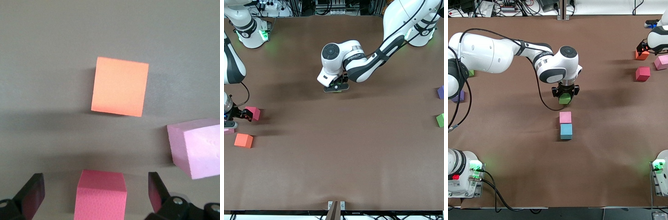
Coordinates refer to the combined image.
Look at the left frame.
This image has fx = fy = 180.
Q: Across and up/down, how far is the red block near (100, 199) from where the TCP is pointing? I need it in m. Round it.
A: right: 0.00 m, then down: 0.05 m
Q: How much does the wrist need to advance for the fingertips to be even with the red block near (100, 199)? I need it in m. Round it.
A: 0.04 m
